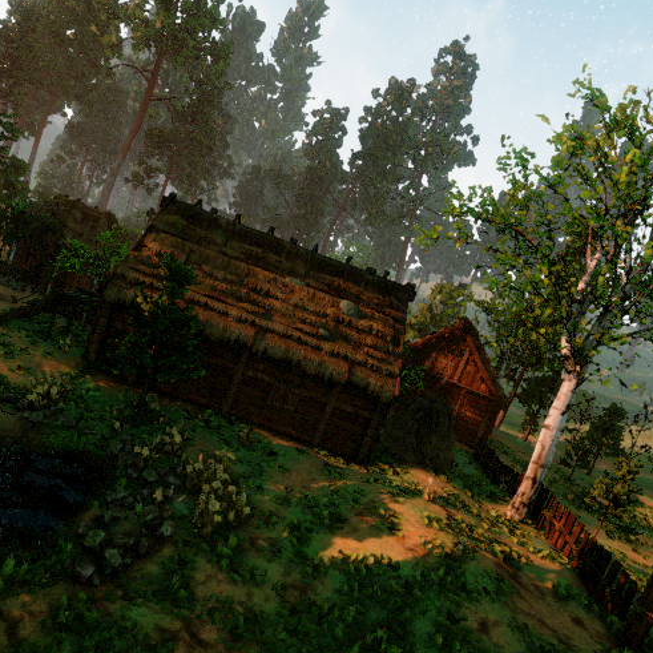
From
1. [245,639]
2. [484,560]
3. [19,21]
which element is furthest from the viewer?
[19,21]

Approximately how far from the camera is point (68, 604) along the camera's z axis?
7.13 m

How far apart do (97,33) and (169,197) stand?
2369 inches

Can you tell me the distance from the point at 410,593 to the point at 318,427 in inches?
339

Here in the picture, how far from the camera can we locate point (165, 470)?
1308 centimetres

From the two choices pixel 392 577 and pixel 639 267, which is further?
pixel 639 267

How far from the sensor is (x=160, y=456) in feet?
45.3

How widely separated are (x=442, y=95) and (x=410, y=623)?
85907 millimetres

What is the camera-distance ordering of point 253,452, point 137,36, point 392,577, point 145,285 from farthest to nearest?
1. point 137,36
2. point 145,285
3. point 253,452
4. point 392,577

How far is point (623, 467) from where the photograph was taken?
15816 mm

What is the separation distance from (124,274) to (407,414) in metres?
13.4

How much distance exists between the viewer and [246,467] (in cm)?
1444

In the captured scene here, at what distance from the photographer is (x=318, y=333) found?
1763cm

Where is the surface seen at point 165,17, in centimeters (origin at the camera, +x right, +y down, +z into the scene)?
(-2055, -3896, 5435)

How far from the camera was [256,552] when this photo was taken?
10905 mm

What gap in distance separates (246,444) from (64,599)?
8.86 m

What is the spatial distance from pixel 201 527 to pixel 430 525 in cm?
642

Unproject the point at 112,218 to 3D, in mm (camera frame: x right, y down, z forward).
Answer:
(-16669, -8319, 32254)

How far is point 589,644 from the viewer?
932 centimetres

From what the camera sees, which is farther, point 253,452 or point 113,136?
point 113,136

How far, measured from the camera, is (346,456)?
17.8 metres

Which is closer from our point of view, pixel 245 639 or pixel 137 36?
pixel 245 639

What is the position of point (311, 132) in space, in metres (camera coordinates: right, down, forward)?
(-2.85, -33.63, 75.64)
